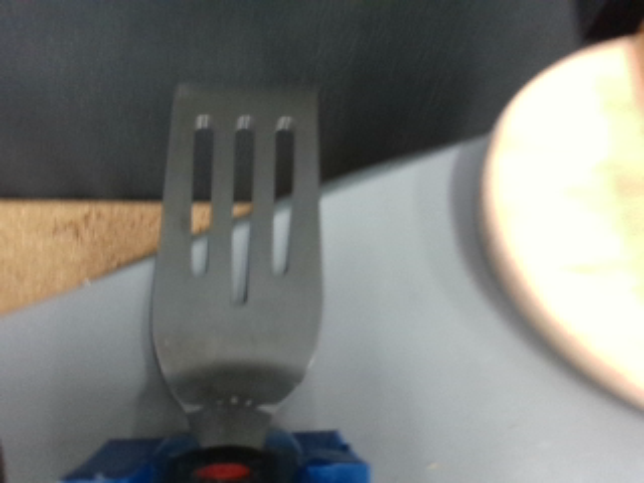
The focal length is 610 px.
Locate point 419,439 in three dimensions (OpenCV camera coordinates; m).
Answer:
(0.021, 0.048, 0.148)

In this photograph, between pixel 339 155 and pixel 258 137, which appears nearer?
pixel 258 137

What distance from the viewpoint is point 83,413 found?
14.2 centimetres

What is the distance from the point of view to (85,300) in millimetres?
152

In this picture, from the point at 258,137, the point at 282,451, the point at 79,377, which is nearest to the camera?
the point at 282,451

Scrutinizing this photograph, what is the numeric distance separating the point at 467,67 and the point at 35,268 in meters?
0.298

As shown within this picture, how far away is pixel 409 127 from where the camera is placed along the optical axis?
1.238 feet

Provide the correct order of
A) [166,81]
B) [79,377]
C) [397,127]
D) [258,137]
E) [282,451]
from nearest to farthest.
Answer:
[282,451], [79,377], [258,137], [166,81], [397,127]

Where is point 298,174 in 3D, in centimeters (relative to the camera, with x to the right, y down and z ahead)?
(-0.9, -1.9, 17.1)

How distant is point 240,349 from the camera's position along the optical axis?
14.9cm

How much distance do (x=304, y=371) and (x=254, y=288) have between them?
0.080ft

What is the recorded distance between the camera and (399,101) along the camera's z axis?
0.352 meters

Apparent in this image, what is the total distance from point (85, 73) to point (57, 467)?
23.3 cm

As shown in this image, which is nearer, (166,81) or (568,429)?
(568,429)

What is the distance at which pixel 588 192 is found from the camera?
6.29 inches

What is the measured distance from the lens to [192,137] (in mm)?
174

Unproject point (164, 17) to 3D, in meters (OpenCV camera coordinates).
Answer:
(-0.077, -0.103, 0.285)

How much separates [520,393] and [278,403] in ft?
0.198

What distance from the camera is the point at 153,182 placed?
1.361ft

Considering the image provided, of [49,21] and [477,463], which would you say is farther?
[49,21]

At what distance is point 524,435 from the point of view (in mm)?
151

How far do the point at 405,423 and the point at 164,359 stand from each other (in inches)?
2.36

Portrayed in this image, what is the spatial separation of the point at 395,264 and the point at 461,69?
7.94 inches
